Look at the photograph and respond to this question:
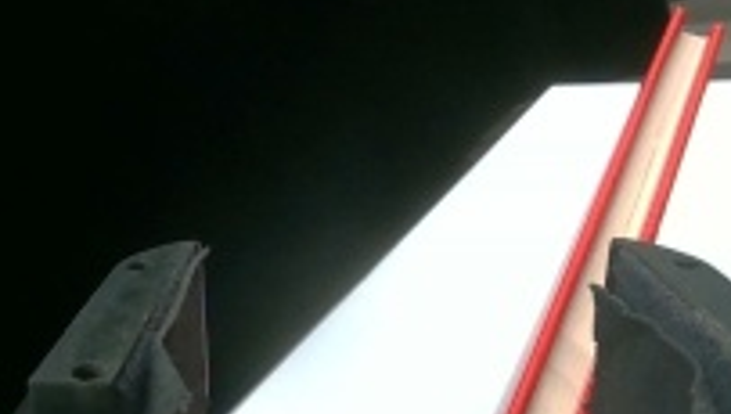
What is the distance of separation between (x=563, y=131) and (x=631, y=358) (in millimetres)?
491

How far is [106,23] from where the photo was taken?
1.13 m

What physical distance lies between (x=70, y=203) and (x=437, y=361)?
819mm

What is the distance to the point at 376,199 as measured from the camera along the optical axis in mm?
1464

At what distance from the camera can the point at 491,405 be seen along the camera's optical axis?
1.275 ft

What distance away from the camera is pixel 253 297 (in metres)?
1.31

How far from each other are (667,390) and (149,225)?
1153mm

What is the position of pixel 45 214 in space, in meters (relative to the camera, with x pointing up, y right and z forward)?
(-0.011, -0.451, 1.079)

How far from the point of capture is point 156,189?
1.19 m

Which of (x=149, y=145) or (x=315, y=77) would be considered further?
(x=315, y=77)

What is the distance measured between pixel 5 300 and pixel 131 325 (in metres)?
1.08

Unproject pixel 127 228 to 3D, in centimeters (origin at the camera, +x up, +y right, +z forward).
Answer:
(-3.3, -35.7, 115.8)

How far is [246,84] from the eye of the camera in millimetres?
1281

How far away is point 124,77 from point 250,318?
439 mm

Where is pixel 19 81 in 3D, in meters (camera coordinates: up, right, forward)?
(0.172, -0.473, 1.055)

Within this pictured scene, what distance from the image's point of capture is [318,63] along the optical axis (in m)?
1.37

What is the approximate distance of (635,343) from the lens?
93mm

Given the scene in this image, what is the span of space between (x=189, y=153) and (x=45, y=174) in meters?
0.23

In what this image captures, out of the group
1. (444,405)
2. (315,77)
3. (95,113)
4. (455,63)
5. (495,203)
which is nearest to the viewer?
(444,405)

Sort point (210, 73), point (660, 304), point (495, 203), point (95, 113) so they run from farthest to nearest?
point (210, 73) > point (95, 113) > point (495, 203) > point (660, 304)

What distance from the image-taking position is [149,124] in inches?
46.33

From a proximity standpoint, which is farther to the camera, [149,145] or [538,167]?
[149,145]

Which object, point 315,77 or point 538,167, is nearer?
point 538,167
